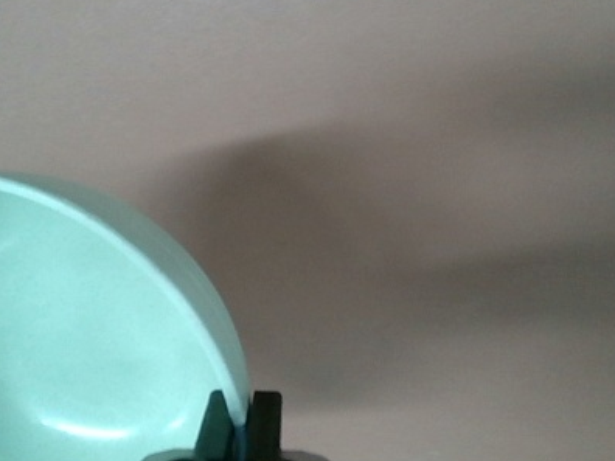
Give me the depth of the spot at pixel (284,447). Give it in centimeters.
31.5 cm

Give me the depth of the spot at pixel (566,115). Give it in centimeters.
23.0 cm

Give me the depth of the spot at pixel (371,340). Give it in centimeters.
28.2 cm

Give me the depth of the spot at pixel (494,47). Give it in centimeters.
22.6 cm

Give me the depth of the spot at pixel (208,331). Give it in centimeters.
13.6 cm

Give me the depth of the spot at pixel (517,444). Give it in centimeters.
28.7 cm

